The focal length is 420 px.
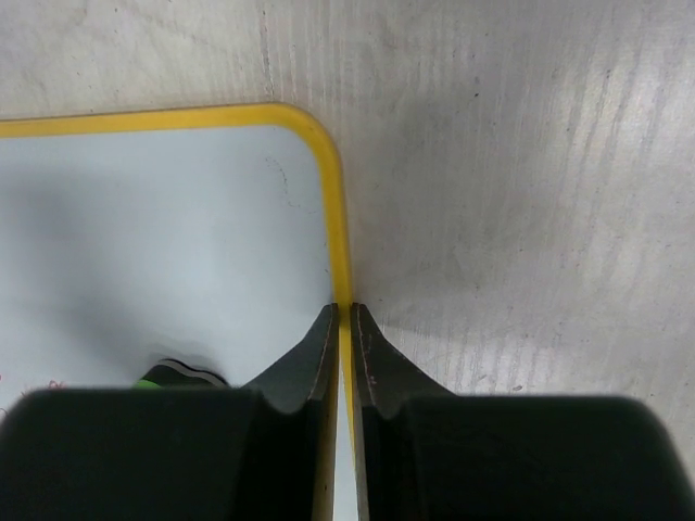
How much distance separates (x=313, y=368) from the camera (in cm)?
9.2

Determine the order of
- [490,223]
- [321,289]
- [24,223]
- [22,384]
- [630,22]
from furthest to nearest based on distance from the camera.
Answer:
[22,384]
[24,223]
[321,289]
[490,223]
[630,22]

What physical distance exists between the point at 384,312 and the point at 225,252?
0.209ft

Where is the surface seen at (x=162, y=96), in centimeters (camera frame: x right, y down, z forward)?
(-6.2, -5.6, 14.2)

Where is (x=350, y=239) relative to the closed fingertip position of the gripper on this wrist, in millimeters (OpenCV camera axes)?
(2, -26, -6)

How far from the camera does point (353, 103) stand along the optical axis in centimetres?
12.4

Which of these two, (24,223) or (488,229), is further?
(24,223)

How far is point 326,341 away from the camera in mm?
111

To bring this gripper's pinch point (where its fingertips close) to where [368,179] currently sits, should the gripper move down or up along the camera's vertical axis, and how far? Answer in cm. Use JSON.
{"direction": "up", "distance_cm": 4.3}

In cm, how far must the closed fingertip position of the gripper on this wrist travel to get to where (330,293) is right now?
1.0

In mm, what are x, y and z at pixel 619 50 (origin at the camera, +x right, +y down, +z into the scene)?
(63, -50, 100)

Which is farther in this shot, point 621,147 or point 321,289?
point 321,289

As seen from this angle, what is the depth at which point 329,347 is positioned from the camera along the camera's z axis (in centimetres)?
11.2

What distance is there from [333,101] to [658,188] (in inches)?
3.54

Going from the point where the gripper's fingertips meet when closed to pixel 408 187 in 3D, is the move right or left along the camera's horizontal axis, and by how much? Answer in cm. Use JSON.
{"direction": "right", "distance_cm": 2.0}

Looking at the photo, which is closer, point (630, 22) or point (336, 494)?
point (630, 22)

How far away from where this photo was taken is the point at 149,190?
15.9cm

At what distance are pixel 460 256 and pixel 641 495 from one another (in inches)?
4.15

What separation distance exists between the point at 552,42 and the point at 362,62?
0.05 metres

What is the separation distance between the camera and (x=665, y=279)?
11.8 cm

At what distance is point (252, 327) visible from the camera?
0.17 metres

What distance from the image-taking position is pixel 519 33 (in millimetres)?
104

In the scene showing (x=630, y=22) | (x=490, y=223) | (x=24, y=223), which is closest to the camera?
(x=630, y=22)

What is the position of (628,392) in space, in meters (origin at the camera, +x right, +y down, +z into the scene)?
(0.089, 0.041, 0.136)

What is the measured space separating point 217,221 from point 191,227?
1.2 centimetres

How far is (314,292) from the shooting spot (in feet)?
0.51

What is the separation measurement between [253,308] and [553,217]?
111 mm
